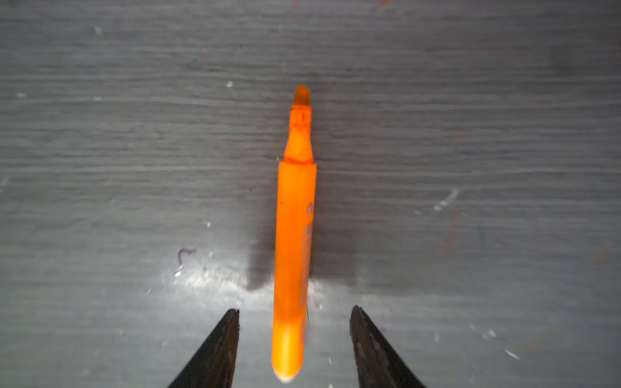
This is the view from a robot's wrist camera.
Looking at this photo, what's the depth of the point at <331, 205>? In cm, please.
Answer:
9.7
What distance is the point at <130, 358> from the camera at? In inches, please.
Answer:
4.7
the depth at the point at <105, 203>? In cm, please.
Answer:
9.9
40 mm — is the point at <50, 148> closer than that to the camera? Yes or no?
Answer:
No.
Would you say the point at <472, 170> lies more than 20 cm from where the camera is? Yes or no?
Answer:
No.
